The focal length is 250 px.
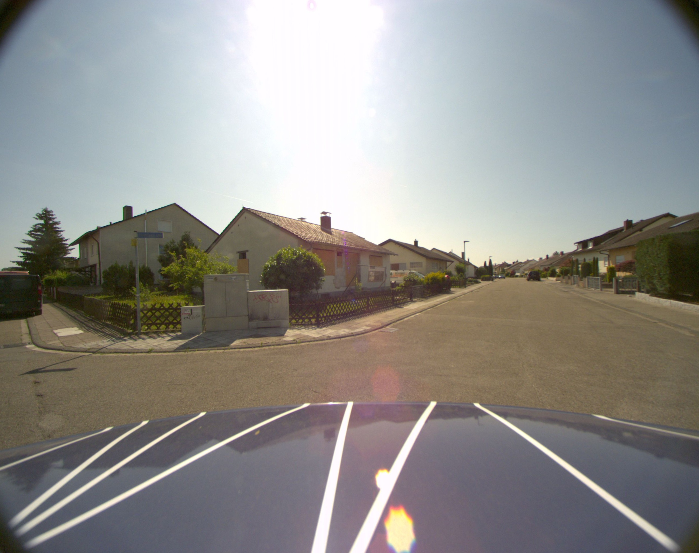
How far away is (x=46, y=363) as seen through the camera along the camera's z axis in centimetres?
513

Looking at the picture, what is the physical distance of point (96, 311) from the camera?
362 inches

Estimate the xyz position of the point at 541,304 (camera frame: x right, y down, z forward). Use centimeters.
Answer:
(980, 131, 1264)

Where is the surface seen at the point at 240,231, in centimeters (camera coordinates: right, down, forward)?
(-744, -320, 1647)

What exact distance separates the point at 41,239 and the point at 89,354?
183 feet

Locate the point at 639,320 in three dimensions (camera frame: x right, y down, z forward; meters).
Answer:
(10.02, 1.43, 8.52)

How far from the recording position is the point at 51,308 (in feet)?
49.3

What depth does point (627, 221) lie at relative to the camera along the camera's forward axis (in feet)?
125

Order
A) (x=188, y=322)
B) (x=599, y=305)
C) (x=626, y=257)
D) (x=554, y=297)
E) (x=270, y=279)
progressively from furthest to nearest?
(x=626, y=257) > (x=554, y=297) > (x=599, y=305) > (x=270, y=279) > (x=188, y=322)

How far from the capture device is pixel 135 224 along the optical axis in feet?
82.7

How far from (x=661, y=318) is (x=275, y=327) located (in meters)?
13.0

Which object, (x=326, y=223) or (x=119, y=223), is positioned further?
(x=119, y=223)

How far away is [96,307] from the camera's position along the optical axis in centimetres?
914

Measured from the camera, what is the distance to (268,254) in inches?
584

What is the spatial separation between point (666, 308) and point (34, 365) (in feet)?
66.5

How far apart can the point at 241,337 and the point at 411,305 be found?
29.3 feet

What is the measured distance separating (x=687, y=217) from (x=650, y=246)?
2505cm

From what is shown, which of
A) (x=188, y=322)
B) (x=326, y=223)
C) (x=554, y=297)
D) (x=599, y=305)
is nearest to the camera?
(x=188, y=322)

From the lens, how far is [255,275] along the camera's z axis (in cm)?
1561

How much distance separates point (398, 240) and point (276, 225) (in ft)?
82.3

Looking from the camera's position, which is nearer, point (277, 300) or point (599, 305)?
point (277, 300)

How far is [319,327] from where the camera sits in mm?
7650

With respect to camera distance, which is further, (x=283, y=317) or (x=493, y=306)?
(x=493, y=306)
